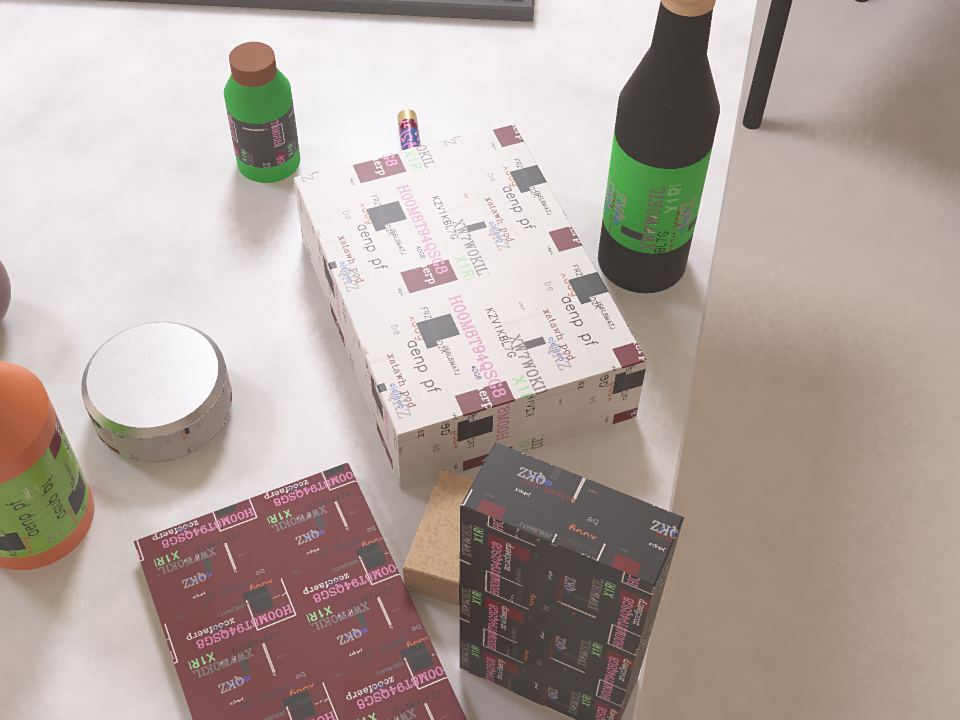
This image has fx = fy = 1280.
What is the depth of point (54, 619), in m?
0.702
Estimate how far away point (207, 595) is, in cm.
69.9
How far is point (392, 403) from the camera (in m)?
0.719
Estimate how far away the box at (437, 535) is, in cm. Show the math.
Actual size ≈ 7.1 cm
Endpoints: (430, 597), (445, 471)
Apparent size = √((445 − 430)² + (597 − 471)²) = 127 px
Depth = focal length × actual size / apparent size = 1280 × 7.1 / 127 = 71.6 cm
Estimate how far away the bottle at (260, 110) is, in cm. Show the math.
Actual size ≈ 10.0 cm
Endpoints: (249, 42), (272, 182)
Apparent size = √((272 − 249)² + (182 − 42)²) = 142 px
Depth = focal length × actual size / apparent size = 1280 × 10.0 / 142 = 90.1 cm
